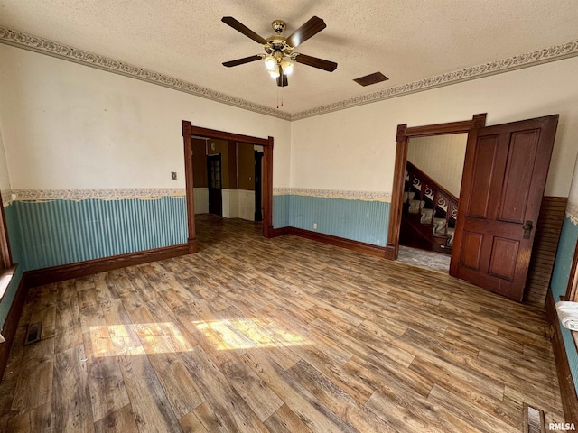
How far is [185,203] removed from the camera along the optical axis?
13.2 ft

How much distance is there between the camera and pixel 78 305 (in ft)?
7.97

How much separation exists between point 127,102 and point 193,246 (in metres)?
2.42

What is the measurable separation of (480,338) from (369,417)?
4.61 ft

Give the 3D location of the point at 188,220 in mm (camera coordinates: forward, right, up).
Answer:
(4094, -1795, -72)

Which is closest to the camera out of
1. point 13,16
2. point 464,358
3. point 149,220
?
point 464,358

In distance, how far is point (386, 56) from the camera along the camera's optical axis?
281 centimetres

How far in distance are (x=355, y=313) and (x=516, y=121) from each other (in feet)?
9.66

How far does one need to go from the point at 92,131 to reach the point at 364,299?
408 cm

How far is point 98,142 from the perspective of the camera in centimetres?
310

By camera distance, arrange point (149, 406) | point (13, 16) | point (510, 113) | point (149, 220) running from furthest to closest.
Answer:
point (149, 220) → point (510, 113) → point (13, 16) → point (149, 406)

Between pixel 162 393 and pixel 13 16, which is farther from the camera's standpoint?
pixel 13 16

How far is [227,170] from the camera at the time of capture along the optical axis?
7820 millimetres

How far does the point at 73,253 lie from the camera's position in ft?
10.0

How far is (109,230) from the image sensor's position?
331cm

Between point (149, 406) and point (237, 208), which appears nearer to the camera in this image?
point (149, 406)

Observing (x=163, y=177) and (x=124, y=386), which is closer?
(x=124, y=386)

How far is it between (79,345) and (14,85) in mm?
2945

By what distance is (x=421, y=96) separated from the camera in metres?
3.54

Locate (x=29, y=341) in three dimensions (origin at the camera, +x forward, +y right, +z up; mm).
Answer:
(1877, -2122, -1022)

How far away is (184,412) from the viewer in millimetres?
1352

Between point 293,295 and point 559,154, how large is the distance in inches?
134

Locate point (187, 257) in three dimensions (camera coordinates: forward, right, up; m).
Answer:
(3.96, -1.75, -0.71)
